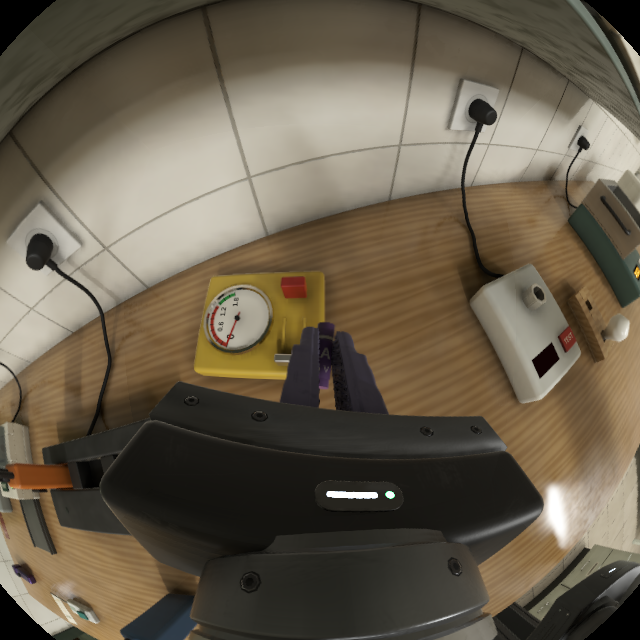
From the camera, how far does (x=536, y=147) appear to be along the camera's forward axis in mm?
299

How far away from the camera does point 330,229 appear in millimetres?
333

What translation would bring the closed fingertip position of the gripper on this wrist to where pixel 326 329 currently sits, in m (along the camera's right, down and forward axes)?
(0.001, -0.011, 0.003)

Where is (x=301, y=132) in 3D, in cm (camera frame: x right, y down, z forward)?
(-2.0, -19.9, 21.3)

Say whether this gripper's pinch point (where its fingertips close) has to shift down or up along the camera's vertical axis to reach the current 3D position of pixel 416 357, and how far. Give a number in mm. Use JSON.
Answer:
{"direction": "down", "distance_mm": 23}

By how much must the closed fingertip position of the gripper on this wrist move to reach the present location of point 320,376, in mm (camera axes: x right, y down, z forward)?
(-3, 22, -11)

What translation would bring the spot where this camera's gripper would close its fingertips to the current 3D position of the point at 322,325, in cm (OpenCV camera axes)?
(-0.2, -1.4, 0.5)

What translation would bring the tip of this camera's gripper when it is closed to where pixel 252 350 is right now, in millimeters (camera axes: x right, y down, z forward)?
(-71, 13, 58)

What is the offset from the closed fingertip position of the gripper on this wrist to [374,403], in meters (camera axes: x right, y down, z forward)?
(0.019, 0.016, -0.087)

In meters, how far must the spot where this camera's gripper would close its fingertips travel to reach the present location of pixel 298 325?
0.072

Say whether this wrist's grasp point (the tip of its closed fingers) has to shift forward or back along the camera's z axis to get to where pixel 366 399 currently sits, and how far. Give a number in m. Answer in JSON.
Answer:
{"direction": "back", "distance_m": 0.085}

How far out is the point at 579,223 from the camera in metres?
0.315

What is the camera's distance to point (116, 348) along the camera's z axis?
0.277m

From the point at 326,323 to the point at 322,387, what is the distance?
4.8 centimetres

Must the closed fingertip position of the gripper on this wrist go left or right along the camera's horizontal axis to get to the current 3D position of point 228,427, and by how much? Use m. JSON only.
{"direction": "left", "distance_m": 0.027}

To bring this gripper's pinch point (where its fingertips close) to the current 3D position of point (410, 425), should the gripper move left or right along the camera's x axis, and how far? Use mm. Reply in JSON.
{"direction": "right", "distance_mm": 25}

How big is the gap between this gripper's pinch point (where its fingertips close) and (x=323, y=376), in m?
0.025

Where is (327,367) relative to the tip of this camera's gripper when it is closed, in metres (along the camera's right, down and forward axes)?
(0.002, 0.016, -0.007)
